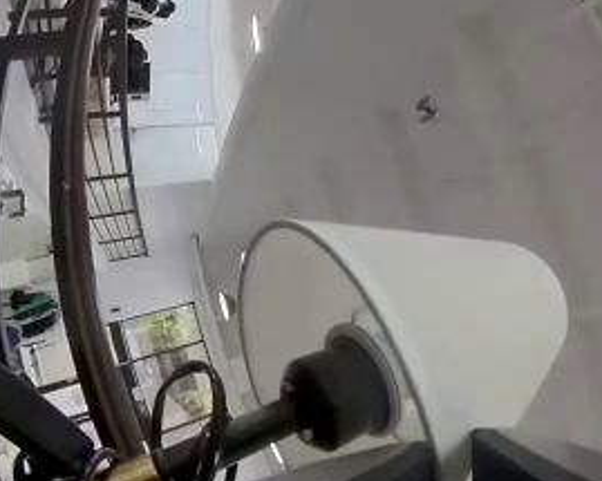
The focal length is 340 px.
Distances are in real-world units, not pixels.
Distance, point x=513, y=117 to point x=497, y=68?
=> Approximately 42 centimeters
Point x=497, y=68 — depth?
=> Approximately 209 centimeters
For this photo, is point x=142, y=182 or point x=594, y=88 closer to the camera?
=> Point x=594, y=88
